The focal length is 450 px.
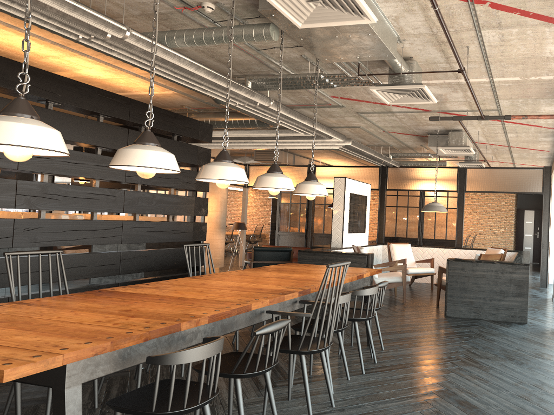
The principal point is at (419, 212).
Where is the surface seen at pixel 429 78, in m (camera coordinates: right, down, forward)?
(0.12, -1.64, 5.49)

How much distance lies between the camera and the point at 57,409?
167cm

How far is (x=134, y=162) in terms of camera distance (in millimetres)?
2429

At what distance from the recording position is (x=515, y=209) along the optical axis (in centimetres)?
1611

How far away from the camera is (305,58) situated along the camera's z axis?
16.3ft

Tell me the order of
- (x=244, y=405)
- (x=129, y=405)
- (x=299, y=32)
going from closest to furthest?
1. (x=129, y=405)
2. (x=244, y=405)
3. (x=299, y=32)

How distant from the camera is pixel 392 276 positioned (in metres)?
7.49

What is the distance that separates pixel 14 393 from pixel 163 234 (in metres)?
4.05

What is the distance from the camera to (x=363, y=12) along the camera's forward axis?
9.93 ft

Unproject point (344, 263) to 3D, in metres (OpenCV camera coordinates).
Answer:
(-0.51, 0.35, 3.07)

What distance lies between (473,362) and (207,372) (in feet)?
8.47

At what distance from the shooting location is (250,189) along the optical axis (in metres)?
17.6

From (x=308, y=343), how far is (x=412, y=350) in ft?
5.91

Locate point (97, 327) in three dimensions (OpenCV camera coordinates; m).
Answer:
(-1.44, 0.52, 2.01)

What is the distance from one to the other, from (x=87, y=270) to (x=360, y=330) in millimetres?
3213

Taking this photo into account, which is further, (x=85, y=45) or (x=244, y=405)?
(x=85, y=45)

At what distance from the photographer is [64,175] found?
4899mm

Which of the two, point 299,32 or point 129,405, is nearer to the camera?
point 129,405

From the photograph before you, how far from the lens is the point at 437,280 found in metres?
7.34

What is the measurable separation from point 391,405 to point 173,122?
5.25 meters

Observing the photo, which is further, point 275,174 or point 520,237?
point 520,237

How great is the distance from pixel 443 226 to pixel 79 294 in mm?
9509

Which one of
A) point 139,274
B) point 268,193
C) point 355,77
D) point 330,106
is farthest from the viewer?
point 268,193
